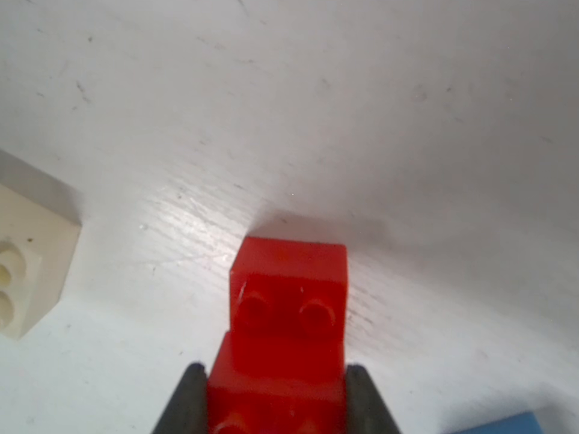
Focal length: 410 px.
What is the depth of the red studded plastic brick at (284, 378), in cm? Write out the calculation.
Physical span ≈ 2.8 cm
Edge pixels: (209, 378), (344, 379)
Span in pixels = √((344 − 209)² + (379 − 378)²) = 135 px
Distance = focal length × physical span ÷ span in pixels = 410 × 2.8 ÷ 135 = 8.5 cm
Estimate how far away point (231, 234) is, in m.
0.123
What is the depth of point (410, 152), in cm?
11.0
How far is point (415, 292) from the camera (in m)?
0.122
